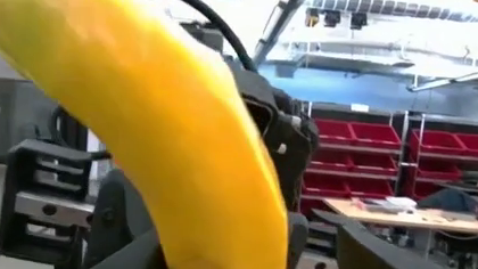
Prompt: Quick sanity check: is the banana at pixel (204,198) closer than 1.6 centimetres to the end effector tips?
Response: Nope.

